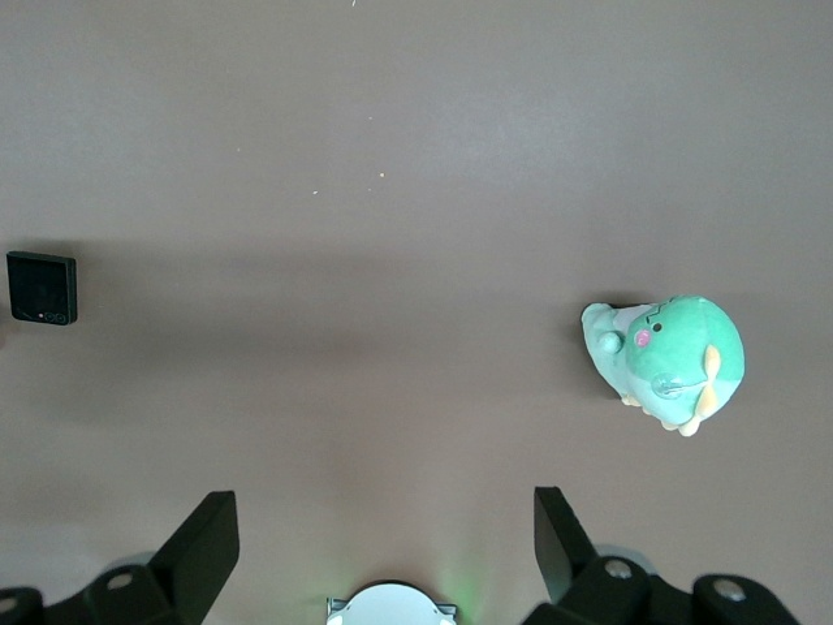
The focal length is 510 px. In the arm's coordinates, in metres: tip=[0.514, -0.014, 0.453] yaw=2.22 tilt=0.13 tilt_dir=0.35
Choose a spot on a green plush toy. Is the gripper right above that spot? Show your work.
Green plush toy: at (669, 357)
Where the gripper would land: (420, 275)
Offset right in the picture ~ 0.229 m
Offset up in the picture ~ -0.051 m
Picture right, in the arm's axes = (cos(yaw), sin(yaw)) = (cos(2.22), sin(2.22)) = (-0.605, 0.797)
Picture up, in the arm's axes = (-sin(yaw), cos(yaw)) = (-0.797, -0.605)
Move = offset right * picture right + offset up * picture up = 0.229 * (-0.605, 0.797) + (-0.051) * (-0.797, -0.605) = (-0.098, 0.213) m
Goal = tip + move = (0.514, -0.014) + (-0.098, 0.213) = (0.416, 0.199) m
Length of the move = sqrt((-0.098)**2 + 0.213**2) = 0.234 m
Lined up (within 0.02 m)? 0.234 >= 0.02, so no
